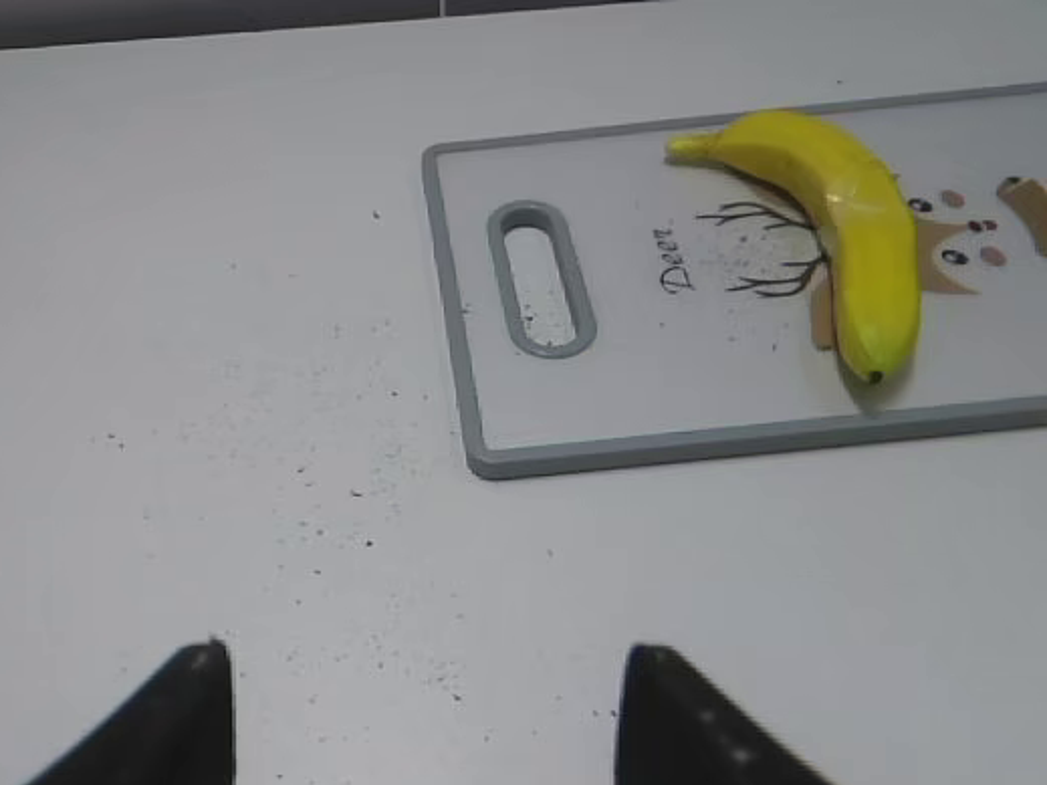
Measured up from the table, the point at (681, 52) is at 0 cm.
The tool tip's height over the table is 22 cm.
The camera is 33 cm above the table.
